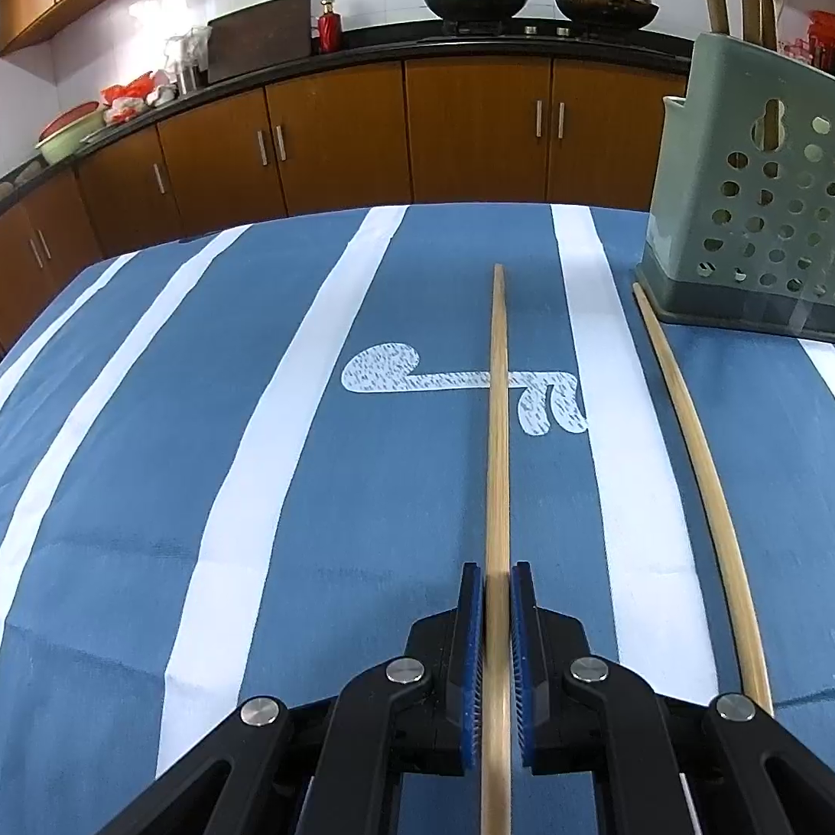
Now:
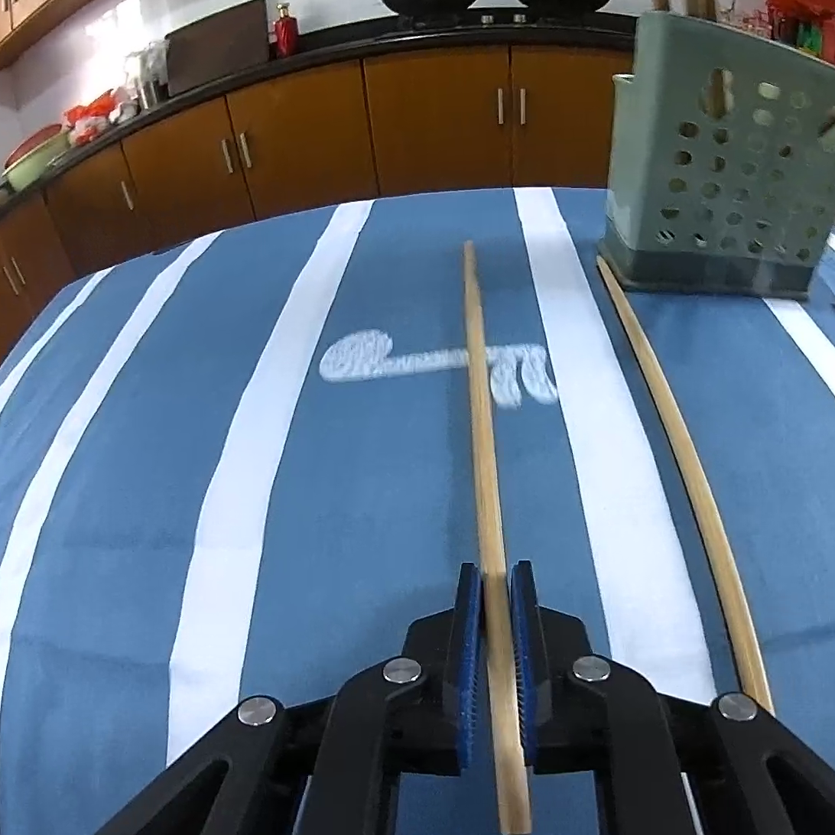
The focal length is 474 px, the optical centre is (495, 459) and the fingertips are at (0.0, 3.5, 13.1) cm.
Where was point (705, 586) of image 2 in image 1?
[722, 630]
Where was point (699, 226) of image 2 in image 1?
[740, 260]
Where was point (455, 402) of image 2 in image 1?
[475, 422]
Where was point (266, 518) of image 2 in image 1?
[276, 533]
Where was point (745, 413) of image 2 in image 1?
[774, 457]
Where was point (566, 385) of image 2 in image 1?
[596, 416]
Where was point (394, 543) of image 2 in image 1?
[408, 570]
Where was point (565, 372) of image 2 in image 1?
[595, 402]
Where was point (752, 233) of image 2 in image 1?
[793, 271]
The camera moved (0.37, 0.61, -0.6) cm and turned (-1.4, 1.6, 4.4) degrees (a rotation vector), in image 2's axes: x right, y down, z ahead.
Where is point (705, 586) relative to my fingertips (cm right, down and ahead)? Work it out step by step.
In image 1: (722, 630)
Lens distortion: too large to triangulate
Estimated depth ≈ 12.7 cm
Right of the camera ≈ 6.2 cm
Down from the camera ≈ 3.8 cm
Offset = (right, down, depth) − fingertips = (6.2, 3.8, 12.7) − (0.0, 3.5, 13.1) = (6.2, 0.3, -0.4) cm
Between the fingers? no
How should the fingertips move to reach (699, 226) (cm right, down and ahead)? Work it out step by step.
In image 1: (740, 260)
Lens distortion: too large to triangulate
Estimated depth ≈ 19.5 cm
Right of the camera ≈ 9.9 cm
Down from the camera ≈ -11.4 cm
Offset = (right, down, depth) − fingertips = (9.9, -11.4, 19.5) − (0.0, 3.5, 13.1) = (9.9, -14.9, 6.4) cm
Between the fingers? no
